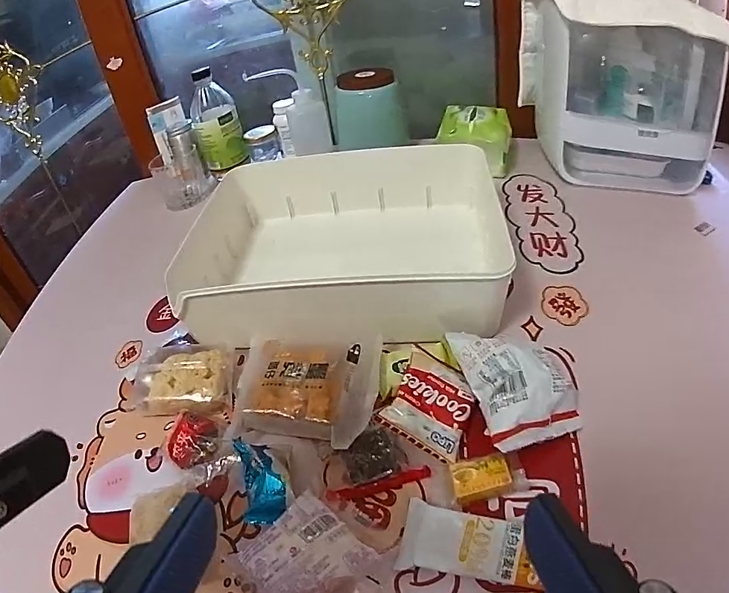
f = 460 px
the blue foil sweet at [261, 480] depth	29.8 cm
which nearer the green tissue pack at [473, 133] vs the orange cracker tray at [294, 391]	The orange cracker tray
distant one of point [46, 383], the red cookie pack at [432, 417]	Point [46, 383]
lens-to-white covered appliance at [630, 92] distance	48.6 cm
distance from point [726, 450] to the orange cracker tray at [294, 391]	37.1 cm
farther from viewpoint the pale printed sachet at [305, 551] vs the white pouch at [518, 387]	The white pouch
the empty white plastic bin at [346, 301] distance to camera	37.5 cm
